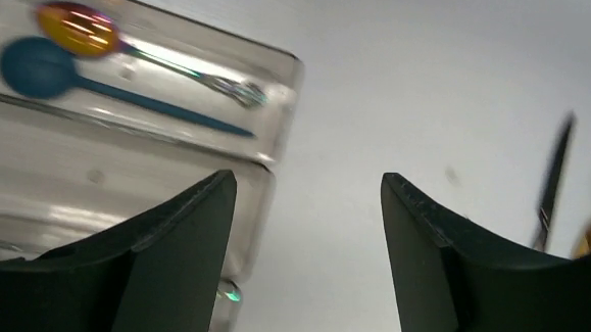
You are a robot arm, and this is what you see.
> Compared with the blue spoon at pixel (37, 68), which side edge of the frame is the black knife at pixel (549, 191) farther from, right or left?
left
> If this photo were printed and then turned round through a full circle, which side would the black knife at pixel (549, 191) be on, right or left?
right
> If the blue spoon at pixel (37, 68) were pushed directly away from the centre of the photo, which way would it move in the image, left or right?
left
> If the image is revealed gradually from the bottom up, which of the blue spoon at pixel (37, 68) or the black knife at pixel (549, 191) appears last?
the blue spoon
